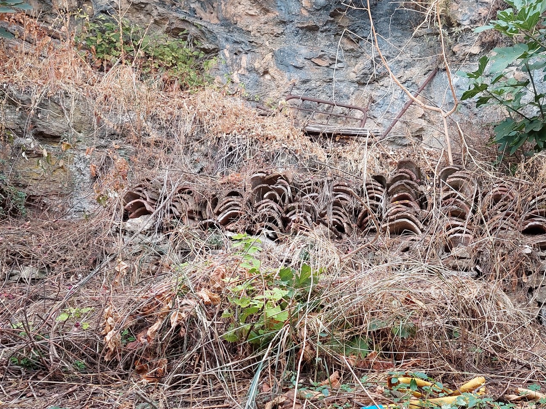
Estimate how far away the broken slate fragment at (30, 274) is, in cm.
503.5
